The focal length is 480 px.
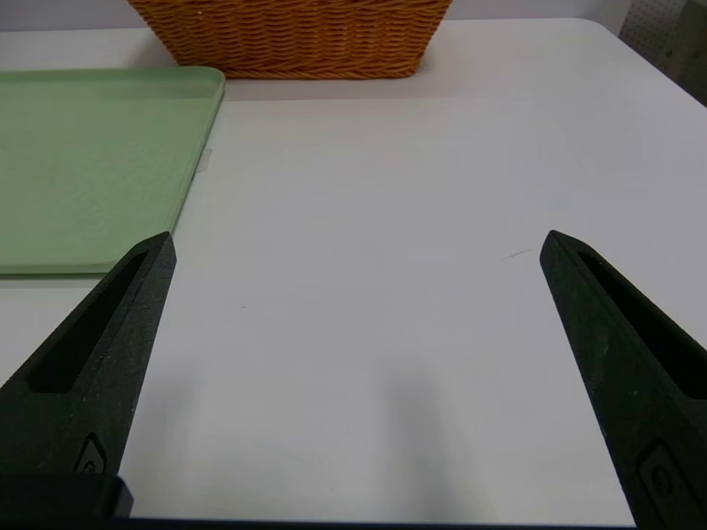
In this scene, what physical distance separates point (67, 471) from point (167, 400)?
0.476ft

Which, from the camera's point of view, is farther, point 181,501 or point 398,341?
point 398,341

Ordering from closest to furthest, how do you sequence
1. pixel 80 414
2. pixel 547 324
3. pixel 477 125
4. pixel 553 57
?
pixel 80 414 < pixel 547 324 < pixel 477 125 < pixel 553 57

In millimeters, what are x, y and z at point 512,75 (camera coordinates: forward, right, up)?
(450, 144, 173)

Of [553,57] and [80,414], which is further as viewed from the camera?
[553,57]

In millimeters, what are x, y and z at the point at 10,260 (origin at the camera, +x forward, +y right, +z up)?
(256, -195, 3)

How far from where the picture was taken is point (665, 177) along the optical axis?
0.331m

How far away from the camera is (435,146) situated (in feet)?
1.165

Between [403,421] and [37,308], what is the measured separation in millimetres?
191

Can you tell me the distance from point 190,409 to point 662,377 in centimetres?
17.2

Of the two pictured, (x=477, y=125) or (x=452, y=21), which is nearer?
(x=477, y=125)

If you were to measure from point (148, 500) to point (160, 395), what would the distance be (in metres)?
0.044

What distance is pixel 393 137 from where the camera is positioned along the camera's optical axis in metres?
0.365

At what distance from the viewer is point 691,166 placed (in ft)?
1.118

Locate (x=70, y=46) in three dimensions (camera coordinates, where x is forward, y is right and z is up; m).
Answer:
(0.500, -0.310, 0.240)

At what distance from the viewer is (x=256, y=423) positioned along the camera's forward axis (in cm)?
19.3

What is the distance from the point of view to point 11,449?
2.32 inches

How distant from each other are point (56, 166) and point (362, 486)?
30.3 cm

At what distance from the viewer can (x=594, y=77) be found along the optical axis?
451 mm

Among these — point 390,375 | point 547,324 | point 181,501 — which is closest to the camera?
point 181,501

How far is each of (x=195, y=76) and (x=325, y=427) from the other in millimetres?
362

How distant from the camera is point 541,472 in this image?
18.3 centimetres

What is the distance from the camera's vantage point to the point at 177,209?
0.289 metres
